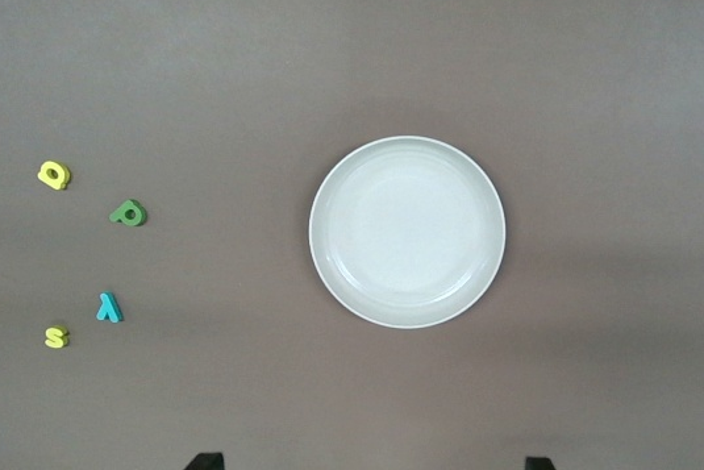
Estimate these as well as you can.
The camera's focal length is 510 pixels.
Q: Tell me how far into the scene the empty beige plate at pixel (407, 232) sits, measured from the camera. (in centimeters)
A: approximately 53.6 centimeters
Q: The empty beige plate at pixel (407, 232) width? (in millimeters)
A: approximately 200 millimeters
